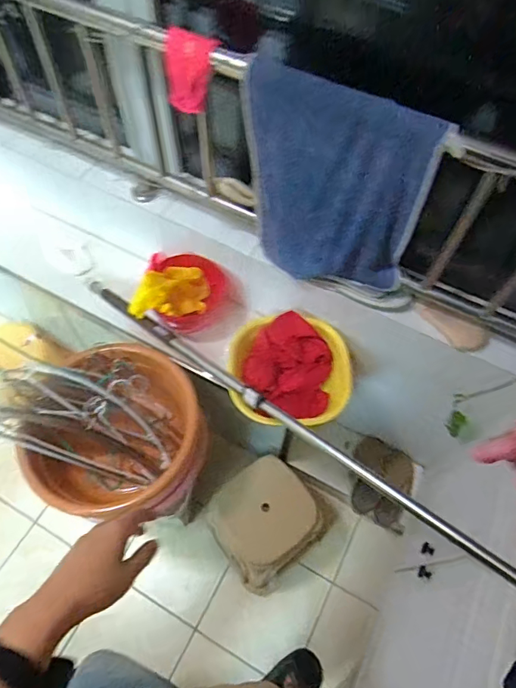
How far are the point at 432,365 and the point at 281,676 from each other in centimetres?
91.0

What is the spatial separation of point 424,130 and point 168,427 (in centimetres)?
84.1

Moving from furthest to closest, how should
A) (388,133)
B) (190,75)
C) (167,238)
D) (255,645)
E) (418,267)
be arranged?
1. (255,645)
2. (167,238)
3. (418,267)
4. (190,75)
5. (388,133)

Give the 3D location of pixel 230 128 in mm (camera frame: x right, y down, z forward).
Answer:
(-59, -468, 1002)

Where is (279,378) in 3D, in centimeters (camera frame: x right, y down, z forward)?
(5.0, 8.3, 109.6)

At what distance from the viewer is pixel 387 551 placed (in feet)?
4.44

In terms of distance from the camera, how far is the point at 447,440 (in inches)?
45.84

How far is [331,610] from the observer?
134.5cm

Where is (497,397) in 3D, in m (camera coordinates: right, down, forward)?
(0.498, 0.111, 0.961)

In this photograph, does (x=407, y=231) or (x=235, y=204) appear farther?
(x=235, y=204)

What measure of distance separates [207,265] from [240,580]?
3.024 ft

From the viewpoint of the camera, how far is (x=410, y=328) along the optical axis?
3.397ft

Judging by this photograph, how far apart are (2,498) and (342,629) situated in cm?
113.0

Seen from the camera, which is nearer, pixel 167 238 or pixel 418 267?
pixel 418 267

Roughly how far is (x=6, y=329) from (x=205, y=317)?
715mm

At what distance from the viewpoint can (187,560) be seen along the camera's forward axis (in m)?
1.36

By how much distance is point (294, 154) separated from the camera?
0.80 metres

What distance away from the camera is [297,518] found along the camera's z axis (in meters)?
1.21

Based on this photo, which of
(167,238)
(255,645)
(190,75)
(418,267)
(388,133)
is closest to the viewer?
(388,133)

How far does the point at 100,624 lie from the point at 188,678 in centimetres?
28.3

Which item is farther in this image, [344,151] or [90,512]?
[90,512]

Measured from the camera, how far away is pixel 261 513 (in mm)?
1206

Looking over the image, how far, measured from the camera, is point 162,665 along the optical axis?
48.94 inches
